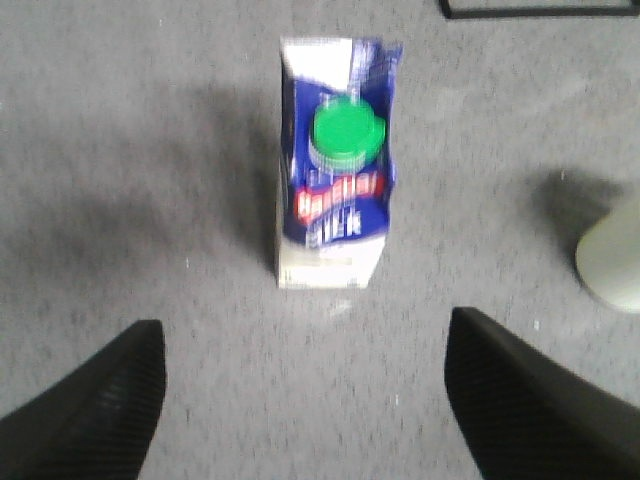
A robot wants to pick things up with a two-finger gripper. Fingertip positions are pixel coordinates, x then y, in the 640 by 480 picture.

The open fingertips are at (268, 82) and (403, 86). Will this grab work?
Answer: Yes

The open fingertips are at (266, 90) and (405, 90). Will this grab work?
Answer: Yes

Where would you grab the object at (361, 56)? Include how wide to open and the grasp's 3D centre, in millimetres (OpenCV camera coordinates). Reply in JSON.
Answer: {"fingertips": [[261, 156], [402, 154]], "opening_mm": 79, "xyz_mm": [7, -35, 275]}

